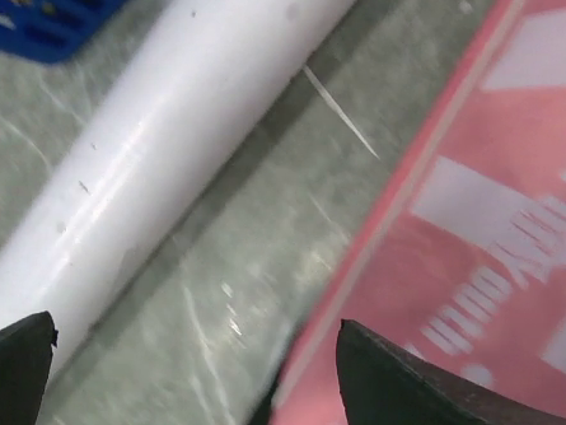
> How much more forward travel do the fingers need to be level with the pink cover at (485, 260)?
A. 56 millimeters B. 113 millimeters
A
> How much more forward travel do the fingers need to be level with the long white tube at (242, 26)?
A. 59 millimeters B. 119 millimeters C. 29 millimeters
B
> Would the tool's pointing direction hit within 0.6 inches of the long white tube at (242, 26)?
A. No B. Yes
A
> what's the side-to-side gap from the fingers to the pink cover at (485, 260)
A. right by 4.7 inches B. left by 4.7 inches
A
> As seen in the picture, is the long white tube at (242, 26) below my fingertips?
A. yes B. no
B
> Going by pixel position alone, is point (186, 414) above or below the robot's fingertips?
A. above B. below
B
